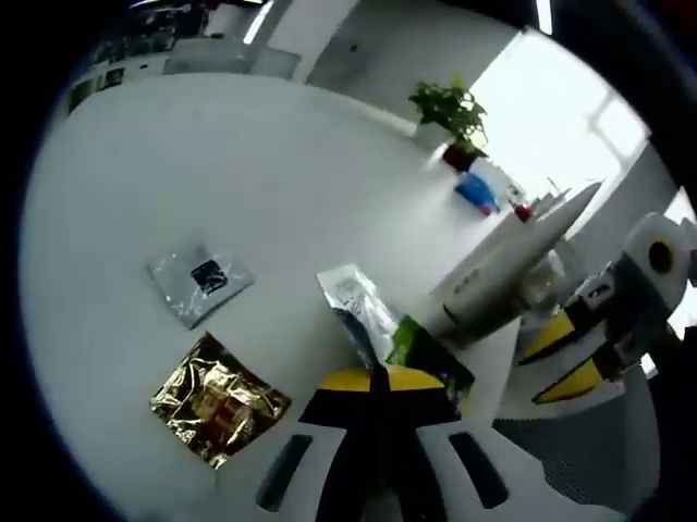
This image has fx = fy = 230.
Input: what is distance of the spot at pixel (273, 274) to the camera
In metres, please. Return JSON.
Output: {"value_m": 0.158}
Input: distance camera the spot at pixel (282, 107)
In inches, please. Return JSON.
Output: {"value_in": 16.4}
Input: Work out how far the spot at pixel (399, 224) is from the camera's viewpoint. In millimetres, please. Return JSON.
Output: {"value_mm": 295}
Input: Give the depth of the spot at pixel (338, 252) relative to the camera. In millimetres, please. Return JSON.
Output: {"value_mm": 207}
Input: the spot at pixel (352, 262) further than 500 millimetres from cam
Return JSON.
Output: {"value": false}
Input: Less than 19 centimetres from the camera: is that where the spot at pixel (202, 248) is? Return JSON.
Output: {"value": true}
